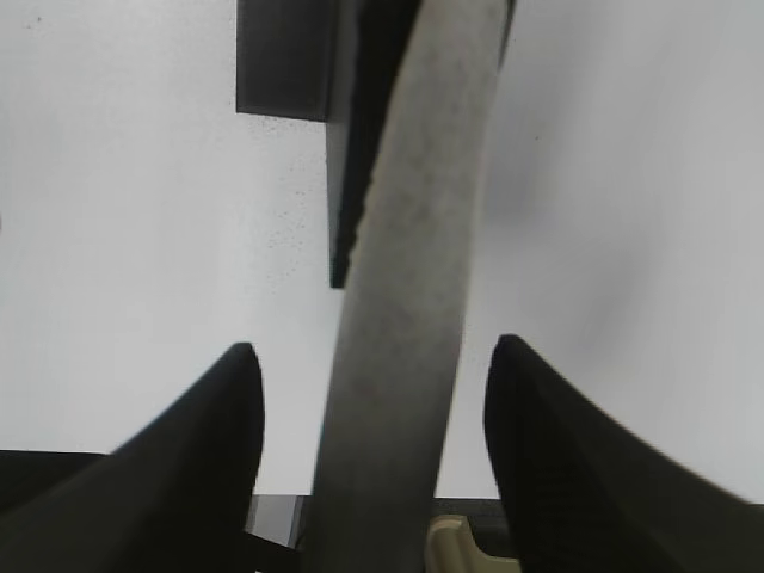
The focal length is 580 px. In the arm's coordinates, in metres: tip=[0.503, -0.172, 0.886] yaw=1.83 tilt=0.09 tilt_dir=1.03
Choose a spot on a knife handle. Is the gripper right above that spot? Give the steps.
Knife handle: at (412, 239)
Spot straight below the gripper: (379, 387)
Error right in the image ≈ 0.002 m
Error up in the image ≈ 0.048 m
Image right, in the arm's axes = (cos(yaw), sin(yaw)) = (cos(1.83), sin(1.83)) = (-0.256, 0.967)
Image up, in the arm's axes = (-sin(yaw), cos(yaw)) = (-0.967, -0.256)
Move = error right × image right + error up × image up = 0.002 × (-0.256, 0.967) + 0.048 × (-0.967, -0.256) = (-0.047, -0.010) m
New position = tip + move = (0.503, -0.172) + (-0.047, -0.010) = (0.456, -0.182) m
Length of the move = √((-0.047)² + (-0.010)²) = 0.048 m
Lined up (within 0.02 m)? 0.048 ≥ 0.02, so no
